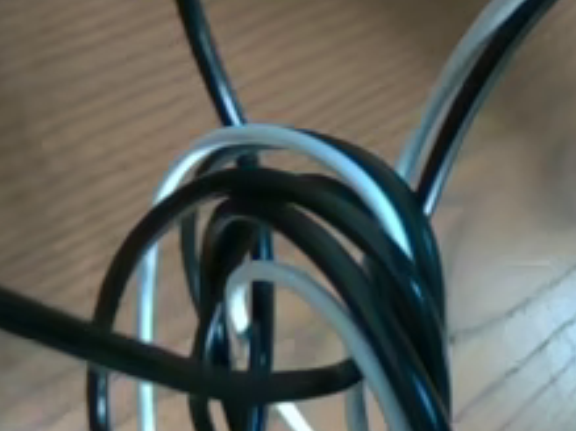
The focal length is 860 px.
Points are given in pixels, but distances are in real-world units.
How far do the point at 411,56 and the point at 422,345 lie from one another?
0.234 meters

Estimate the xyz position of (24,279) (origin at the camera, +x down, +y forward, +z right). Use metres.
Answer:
(0.017, 0.224, -0.066)

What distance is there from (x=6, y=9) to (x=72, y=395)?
0.328ft

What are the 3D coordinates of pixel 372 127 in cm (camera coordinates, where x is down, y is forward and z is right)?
(-3.1, 30.8, 3.1)

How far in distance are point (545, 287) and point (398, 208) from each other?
270 millimetres

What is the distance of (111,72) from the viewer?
9.75 inches

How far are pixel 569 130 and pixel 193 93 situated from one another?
0.201 metres

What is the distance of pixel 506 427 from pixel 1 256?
0.692ft

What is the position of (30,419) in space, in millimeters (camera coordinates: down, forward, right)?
(52, 219, -64)

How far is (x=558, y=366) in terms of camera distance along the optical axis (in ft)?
1.191

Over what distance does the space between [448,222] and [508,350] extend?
62 mm

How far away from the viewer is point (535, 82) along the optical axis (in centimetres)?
37.6

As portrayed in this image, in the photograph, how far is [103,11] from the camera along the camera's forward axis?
248mm

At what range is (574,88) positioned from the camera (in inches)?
15.59

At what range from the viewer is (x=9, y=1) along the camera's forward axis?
232 mm

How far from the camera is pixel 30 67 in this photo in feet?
0.765

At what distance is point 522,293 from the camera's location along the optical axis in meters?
0.352

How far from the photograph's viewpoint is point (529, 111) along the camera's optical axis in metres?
0.371
